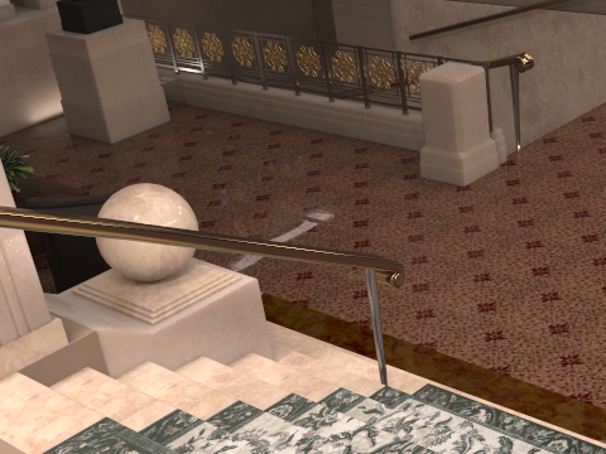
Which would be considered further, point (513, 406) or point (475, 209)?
point (475, 209)

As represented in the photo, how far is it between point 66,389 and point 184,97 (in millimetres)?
7024

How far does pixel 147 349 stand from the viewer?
5.33m

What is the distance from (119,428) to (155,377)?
87 cm

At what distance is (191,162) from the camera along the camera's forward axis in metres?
10.1

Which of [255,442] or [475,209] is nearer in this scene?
[255,442]

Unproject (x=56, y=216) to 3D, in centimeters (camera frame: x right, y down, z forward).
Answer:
(-89, -3, 420)

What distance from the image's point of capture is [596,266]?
707 cm

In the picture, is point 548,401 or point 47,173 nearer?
point 548,401

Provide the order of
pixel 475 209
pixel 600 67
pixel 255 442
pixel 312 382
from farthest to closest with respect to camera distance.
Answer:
1. pixel 600 67
2. pixel 475 209
3. pixel 312 382
4. pixel 255 442

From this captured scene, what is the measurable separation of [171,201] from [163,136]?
5.31 meters

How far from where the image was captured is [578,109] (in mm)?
13330

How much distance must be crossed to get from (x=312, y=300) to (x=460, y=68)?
8.00 ft

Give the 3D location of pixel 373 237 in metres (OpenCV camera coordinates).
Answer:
(0.50, 0.08, 8.01)

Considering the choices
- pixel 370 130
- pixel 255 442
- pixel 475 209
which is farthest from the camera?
pixel 370 130

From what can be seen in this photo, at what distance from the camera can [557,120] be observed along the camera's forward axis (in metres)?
13.6

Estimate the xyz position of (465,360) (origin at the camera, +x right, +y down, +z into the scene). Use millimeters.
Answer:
(919, 749, 6252)

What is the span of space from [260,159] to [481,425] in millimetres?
5139

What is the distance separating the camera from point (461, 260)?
7.45m

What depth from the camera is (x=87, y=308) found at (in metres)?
5.67

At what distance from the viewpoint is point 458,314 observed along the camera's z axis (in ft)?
22.2

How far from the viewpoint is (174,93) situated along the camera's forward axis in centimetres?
1179

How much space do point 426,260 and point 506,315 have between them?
39.9 inches
